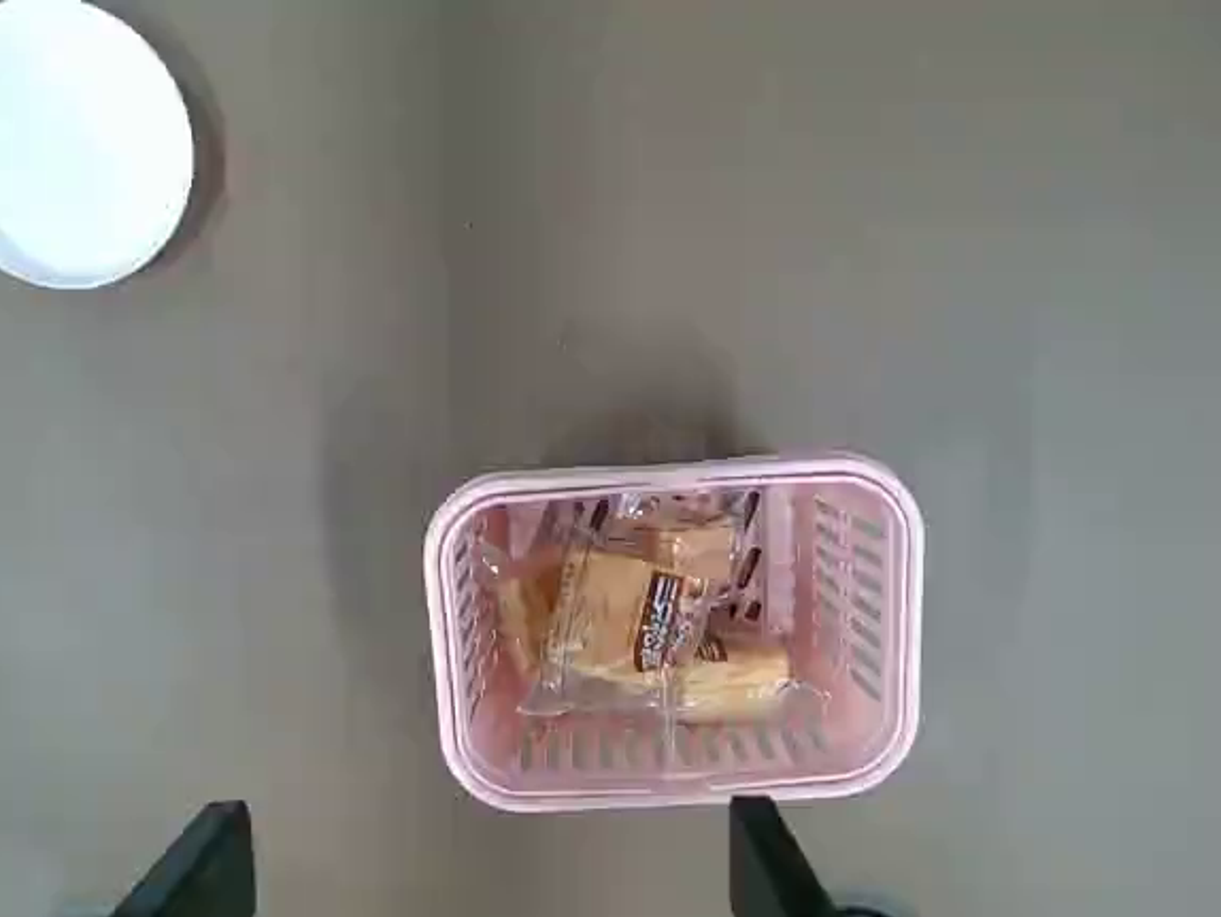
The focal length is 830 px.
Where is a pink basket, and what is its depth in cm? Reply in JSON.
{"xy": [834, 584], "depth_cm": 53.9}
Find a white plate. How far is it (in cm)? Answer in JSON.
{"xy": [56, 126], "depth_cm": 56.3}
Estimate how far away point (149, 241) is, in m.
0.566
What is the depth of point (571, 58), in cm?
54.6
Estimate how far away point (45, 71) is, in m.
0.556
